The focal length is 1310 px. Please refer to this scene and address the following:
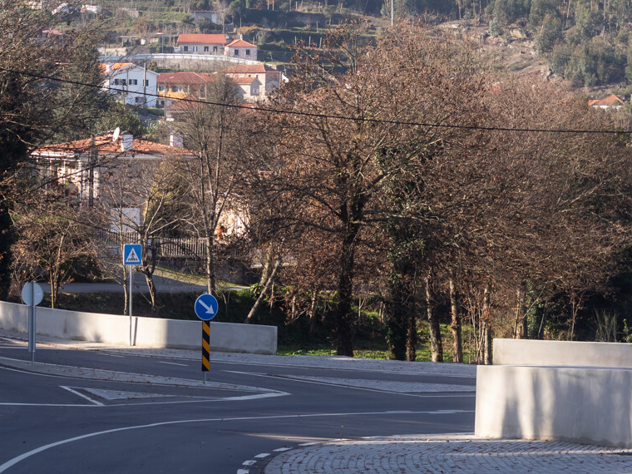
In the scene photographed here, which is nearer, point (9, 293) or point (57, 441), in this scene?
point (57, 441)

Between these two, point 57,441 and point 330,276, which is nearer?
point 57,441

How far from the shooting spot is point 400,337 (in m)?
48.6

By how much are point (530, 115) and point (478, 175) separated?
442 inches

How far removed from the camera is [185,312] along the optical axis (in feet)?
212

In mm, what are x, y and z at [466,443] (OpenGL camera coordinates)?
(2274, -3155, -20556)

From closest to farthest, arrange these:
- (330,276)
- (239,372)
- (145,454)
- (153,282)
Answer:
(145,454), (239,372), (330,276), (153,282)

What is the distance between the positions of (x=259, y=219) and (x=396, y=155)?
527cm

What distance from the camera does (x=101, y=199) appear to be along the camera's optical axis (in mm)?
59050

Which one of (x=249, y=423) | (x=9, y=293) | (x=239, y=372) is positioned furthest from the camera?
(x=9, y=293)

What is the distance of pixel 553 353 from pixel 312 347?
612 inches

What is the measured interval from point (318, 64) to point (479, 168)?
25.4ft

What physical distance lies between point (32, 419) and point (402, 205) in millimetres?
23532

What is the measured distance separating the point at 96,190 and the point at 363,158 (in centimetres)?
2162

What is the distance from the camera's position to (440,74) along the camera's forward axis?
46.3 m

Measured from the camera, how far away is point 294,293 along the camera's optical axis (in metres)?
52.7

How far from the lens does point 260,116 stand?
4915cm

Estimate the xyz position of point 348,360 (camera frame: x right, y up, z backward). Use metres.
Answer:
(0.97, -3.90, -42.02)

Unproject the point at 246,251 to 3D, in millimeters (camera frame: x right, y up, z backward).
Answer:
(-2919, -606, -54975)

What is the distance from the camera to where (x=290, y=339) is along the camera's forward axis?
199 ft

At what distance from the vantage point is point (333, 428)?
80.1ft

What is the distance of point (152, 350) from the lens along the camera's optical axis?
43.8 meters

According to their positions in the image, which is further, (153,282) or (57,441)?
(153,282)
